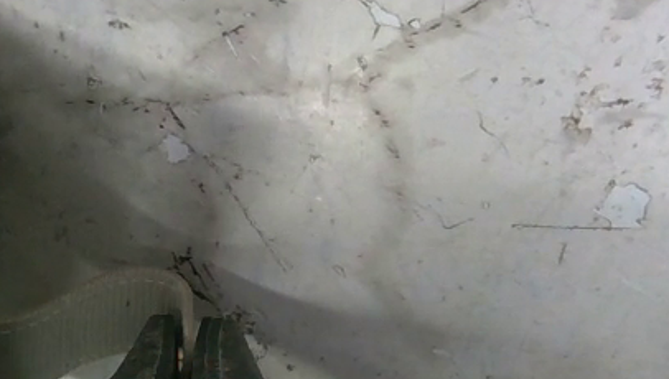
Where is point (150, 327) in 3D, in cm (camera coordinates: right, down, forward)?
(-3.6, 2.7, 13.3)

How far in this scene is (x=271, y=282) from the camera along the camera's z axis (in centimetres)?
14.9

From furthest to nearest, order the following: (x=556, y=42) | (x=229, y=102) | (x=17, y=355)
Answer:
(x=17, y=355)
(x=229, y=102)
(x=556, y=42)

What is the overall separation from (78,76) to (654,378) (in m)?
0.124

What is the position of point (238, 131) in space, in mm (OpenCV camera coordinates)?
(-19, -11, 140)

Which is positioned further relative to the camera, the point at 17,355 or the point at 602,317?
the point at 17,355

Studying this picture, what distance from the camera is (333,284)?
0.471 ft

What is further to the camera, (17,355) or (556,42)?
(17,355)

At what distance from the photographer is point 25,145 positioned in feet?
0.523

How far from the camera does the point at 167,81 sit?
0.463 ft

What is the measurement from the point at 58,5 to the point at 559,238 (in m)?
0.107

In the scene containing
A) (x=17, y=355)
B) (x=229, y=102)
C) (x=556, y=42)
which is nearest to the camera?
(x=556, y=42)

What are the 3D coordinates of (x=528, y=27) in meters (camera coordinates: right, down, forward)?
(0.029, -0.025, 0.117)

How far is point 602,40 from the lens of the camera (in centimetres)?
11.4

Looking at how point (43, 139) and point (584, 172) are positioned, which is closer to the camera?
point (584, 172)

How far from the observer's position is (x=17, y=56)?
0.152m

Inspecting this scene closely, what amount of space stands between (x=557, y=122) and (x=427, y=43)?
0.024 m

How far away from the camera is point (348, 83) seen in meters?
0.129

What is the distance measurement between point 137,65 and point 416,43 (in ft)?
0.184

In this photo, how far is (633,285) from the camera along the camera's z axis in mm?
124

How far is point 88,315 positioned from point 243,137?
2.32 inches

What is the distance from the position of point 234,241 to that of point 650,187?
76 mm

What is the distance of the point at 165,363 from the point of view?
4.41 inches
